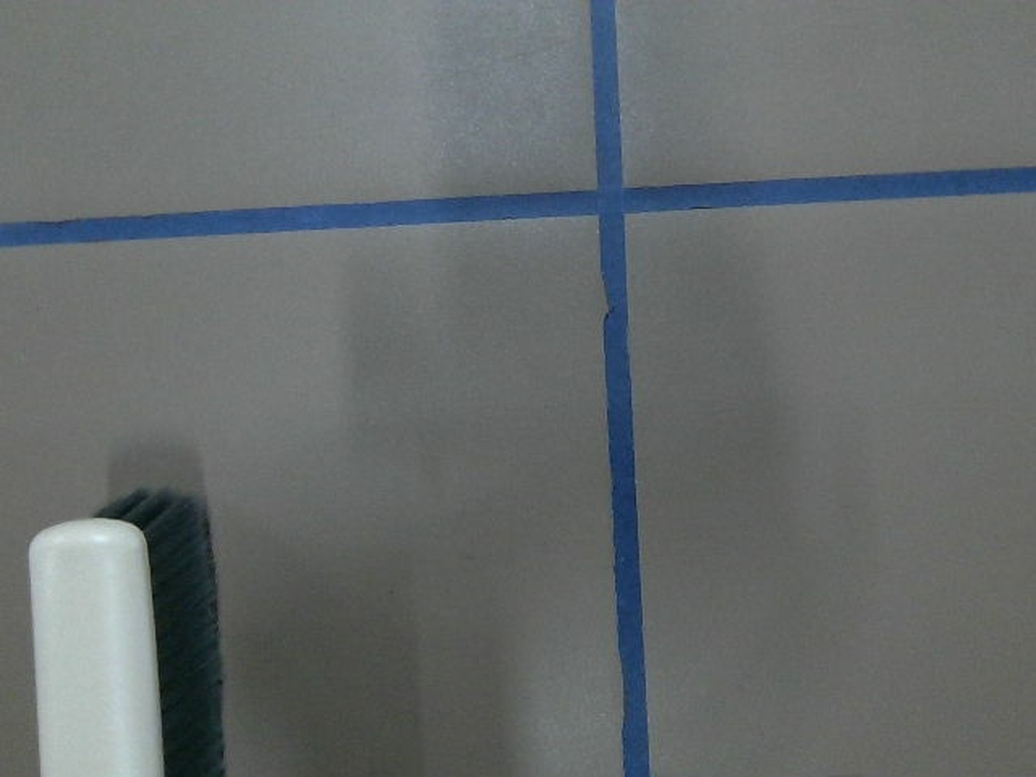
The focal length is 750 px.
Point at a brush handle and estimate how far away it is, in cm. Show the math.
Pixel: (99, 713)
Edges: (34, 652), (154, 645)
Apparent span = √((154 - 34)² + (652 - 645)²) = 120 px
Real span ≈ 3.9 cm
Depth = focal length · real span / apparent span = 750 · 3.9 / 120 = 24.4 cm
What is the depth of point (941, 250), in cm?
29.4
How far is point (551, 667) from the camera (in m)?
0.29
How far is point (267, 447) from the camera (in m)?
0.30
